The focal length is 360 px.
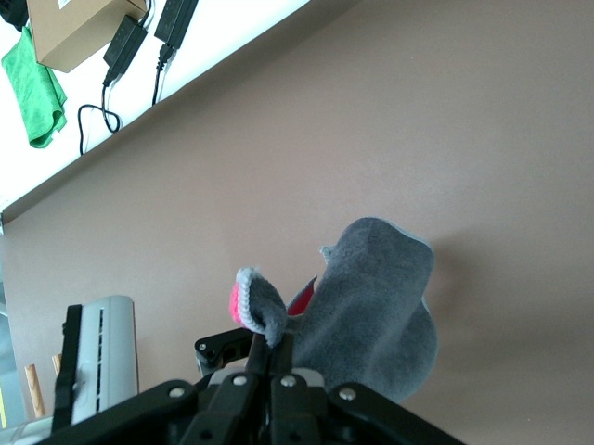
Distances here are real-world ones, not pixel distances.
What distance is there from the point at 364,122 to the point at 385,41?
11.6 cm

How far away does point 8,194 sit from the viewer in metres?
0.990

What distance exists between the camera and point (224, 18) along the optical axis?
63.6cm

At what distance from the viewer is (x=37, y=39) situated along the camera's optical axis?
2.654 ft

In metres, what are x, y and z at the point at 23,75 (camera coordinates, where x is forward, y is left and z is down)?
(0.935, 0.724, -0.391)

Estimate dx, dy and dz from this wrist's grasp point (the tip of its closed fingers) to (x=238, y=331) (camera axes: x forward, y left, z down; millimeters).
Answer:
(61, 27, 8)

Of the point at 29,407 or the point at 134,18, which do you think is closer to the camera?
the point at 134,18

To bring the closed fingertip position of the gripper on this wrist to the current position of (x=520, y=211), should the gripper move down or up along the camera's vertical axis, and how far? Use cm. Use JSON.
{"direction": "up", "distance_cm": 7.4}

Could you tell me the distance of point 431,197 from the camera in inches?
18.60

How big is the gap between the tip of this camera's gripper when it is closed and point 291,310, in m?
0.040

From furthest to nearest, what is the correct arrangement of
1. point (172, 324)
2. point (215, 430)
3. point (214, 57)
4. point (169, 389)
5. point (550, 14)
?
point (172, 324), point (214, 57), point (550, 14), point (169, 389), point (215, 430)

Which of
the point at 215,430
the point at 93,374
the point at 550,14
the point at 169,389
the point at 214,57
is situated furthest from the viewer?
the point at 214,57

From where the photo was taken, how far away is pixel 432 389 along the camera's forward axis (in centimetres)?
46.9

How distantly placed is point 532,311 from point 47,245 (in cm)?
102.8

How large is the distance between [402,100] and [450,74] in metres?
0.067

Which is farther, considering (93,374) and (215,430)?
(93,374)

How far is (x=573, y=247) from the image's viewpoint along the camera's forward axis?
401 mm

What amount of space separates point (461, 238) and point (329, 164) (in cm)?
21.1

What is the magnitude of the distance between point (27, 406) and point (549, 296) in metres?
1.199

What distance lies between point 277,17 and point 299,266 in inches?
16.06

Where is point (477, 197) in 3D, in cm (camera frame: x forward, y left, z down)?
(44.6, -22.2, -3.3)

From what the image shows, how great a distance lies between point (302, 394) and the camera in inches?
4.33

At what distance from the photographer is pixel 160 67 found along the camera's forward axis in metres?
0.701

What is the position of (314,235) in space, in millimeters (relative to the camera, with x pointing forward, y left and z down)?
(552, -23, 18)

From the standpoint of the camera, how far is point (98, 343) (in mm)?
245

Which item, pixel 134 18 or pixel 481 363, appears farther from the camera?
pixel 134 18

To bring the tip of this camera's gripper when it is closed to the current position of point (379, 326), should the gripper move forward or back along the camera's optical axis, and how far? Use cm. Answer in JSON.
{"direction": "forward", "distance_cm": 2.2}
